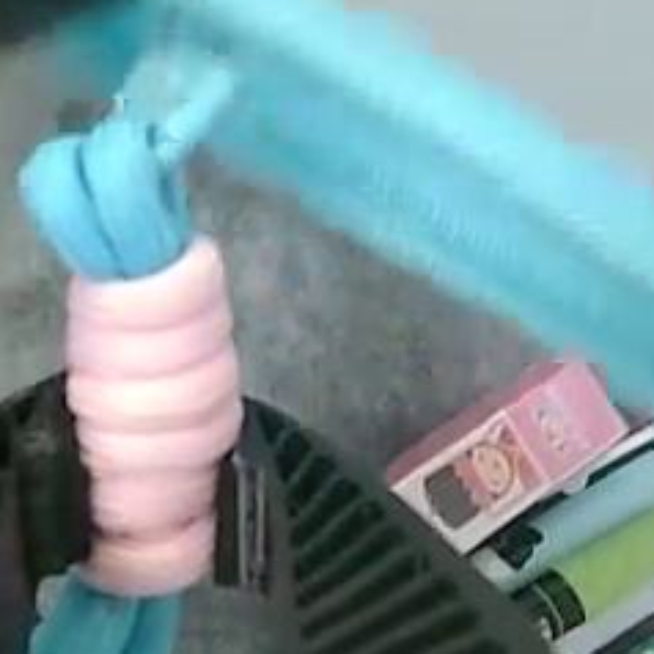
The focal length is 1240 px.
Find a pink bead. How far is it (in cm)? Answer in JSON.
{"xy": [152, 410], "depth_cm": 12.3}
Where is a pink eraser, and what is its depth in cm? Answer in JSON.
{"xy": [509, 443], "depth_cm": 20.1}
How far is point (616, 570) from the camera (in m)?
0.201
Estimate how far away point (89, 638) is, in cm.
13.0
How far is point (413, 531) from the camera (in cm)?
10.9
